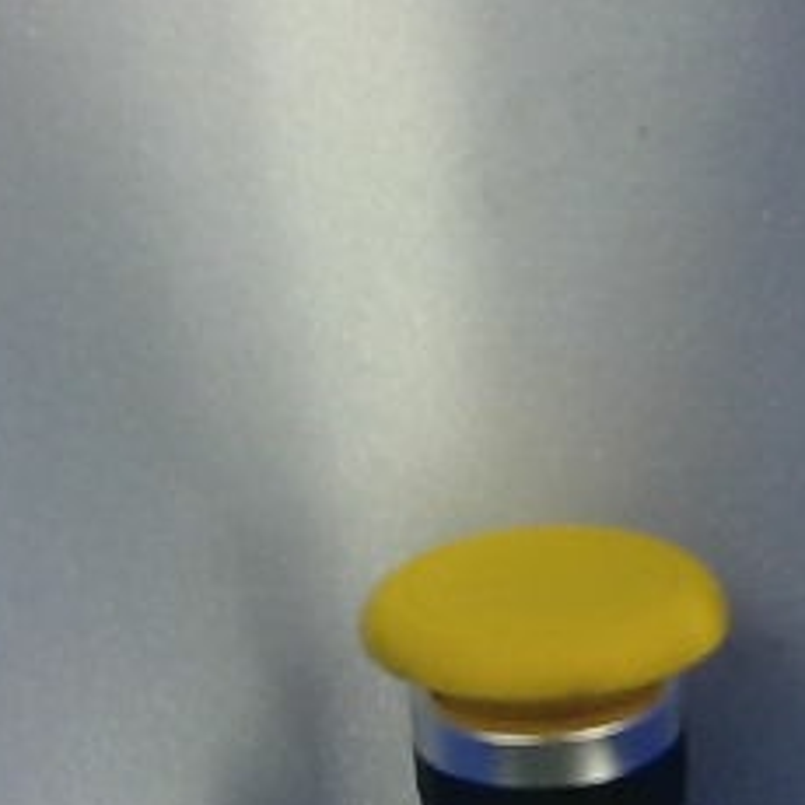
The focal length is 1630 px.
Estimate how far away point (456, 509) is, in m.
0.19
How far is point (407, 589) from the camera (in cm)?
18.3
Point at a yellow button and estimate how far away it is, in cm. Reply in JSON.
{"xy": [537, 621], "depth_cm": 16.9}
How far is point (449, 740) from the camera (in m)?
0.17
